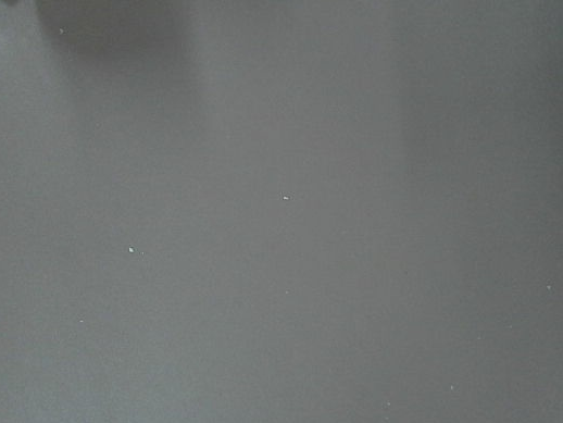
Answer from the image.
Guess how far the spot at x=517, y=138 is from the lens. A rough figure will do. Looks like 34 cm.
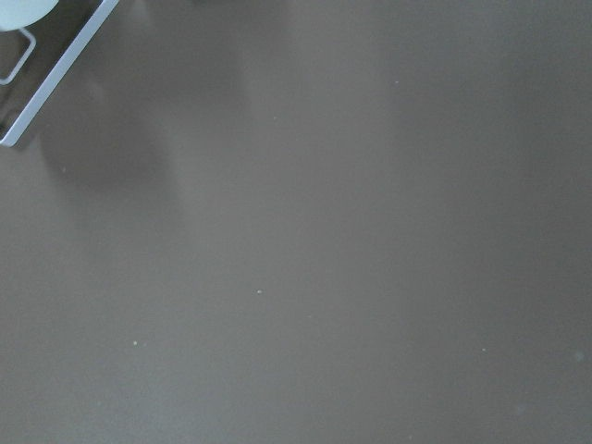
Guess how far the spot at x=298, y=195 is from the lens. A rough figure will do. Looks like 35 cm.
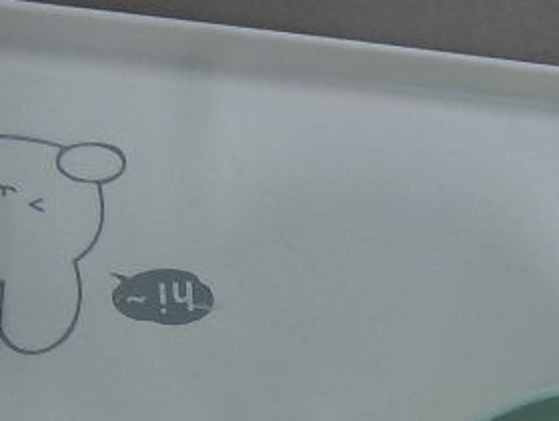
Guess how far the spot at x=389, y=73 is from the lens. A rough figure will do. Looks like 29 cm.
